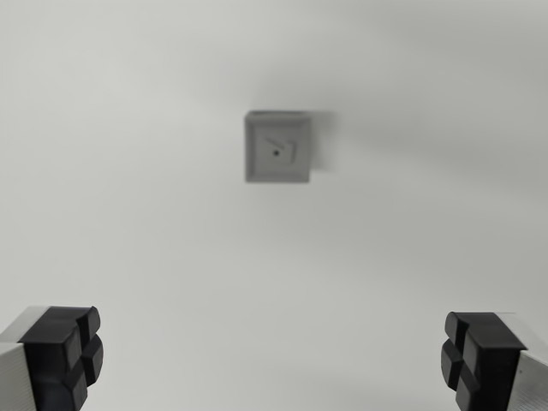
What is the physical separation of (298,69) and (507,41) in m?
0.184

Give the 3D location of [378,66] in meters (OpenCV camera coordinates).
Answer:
(0.087, -0.126, 0.389)

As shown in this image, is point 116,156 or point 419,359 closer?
point 116,156

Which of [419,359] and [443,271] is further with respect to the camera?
[419,359]

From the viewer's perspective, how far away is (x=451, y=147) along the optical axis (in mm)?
408

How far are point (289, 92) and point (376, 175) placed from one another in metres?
0.114

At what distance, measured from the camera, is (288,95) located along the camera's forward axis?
0.396 m

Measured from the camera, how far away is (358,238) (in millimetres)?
434

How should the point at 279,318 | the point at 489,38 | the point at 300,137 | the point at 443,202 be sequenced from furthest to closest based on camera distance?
the point at 279,318, the point at 443,202, the point at 489,38, the point at 300,137

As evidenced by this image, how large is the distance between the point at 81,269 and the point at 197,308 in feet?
0.406

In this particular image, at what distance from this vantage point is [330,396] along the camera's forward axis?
485 millimetres

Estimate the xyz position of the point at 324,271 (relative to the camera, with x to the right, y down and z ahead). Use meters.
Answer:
(0.045, 0.066, 0.444)

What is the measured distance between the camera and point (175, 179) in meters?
0.418

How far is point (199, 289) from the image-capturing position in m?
0.451

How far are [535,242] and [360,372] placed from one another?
22.5cm

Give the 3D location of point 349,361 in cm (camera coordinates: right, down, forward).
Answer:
(7.5, 16.8, 47.3)

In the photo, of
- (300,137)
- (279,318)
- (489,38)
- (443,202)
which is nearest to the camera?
(300,137)

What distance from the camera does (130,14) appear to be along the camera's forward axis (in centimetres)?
37.9

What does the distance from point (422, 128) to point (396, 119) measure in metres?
0.026

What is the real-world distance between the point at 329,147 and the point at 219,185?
111 mm

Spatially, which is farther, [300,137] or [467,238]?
[467,238]

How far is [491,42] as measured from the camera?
1.256 ft

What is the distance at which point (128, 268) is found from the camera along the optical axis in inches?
17.51
